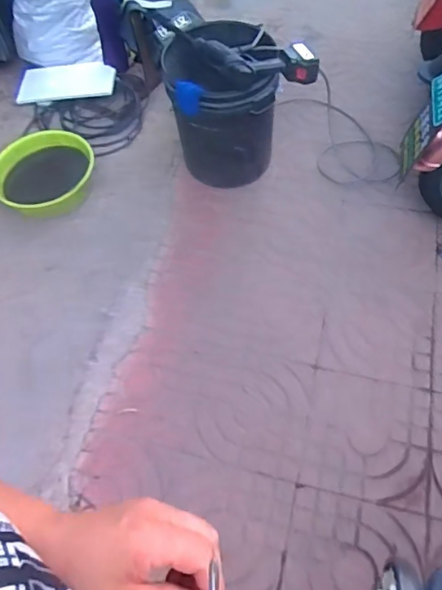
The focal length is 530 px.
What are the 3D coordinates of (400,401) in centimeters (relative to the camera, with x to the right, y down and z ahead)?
(46.0, 26.7, 139.7)

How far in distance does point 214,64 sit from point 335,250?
0.671m

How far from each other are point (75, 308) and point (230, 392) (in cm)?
50.1

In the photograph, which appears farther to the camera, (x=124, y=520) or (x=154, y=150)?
(x=154, y=150)

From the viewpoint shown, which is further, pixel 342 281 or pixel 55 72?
pixel 55 72

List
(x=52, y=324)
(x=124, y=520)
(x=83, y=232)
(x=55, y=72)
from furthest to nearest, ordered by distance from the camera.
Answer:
1. (x=55, y=72)
2. (x=83, y=232)
3. (x=52, y=324)
4. (x=124, y=520)

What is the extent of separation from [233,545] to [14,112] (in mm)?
1579

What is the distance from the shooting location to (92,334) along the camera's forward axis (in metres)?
1.513

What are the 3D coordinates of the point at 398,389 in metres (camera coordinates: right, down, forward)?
(0.460, 0.242, 1.415)

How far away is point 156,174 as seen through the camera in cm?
179.9

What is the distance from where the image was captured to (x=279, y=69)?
4.685 feet

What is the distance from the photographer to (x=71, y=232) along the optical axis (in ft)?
5.542

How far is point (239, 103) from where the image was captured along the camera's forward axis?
1.452m

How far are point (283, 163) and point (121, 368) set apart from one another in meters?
0.880

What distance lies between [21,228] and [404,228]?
124.0 centimetres

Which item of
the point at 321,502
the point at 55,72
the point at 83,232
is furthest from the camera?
the point at 55,72

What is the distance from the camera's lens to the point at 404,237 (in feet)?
5.486

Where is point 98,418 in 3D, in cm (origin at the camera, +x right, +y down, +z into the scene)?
(-31.8, 31.5, 142.2)

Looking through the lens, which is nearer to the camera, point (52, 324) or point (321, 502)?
point (321, 502)

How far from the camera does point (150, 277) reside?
1.614 metres

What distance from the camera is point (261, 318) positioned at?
60.08 inches

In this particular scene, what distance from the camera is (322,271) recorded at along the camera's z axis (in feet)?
5.327

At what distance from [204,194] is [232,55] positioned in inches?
19.66
